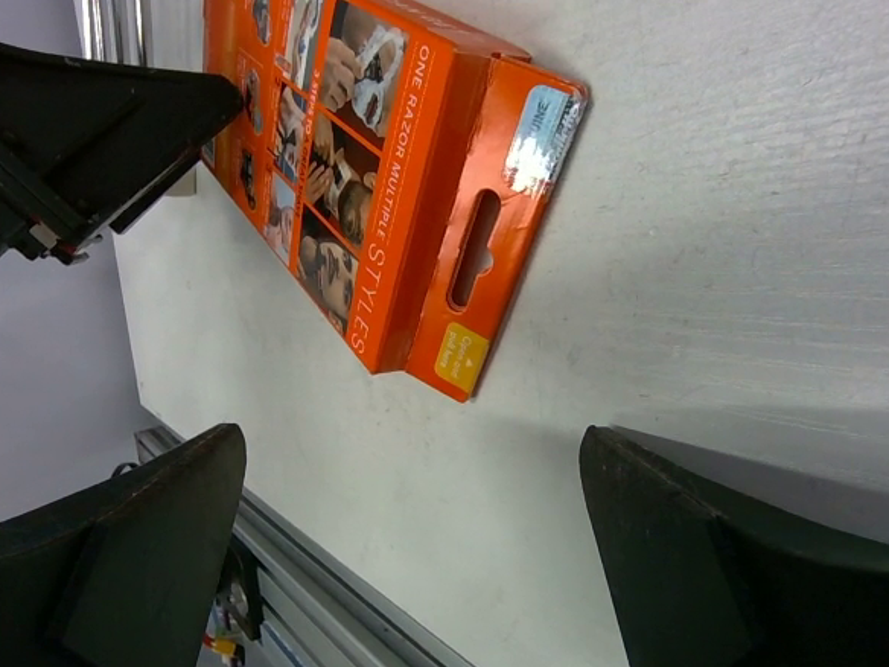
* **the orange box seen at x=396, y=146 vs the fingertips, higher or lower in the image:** higher
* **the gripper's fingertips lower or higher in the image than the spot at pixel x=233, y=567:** higher
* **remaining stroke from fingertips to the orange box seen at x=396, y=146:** 61 mm
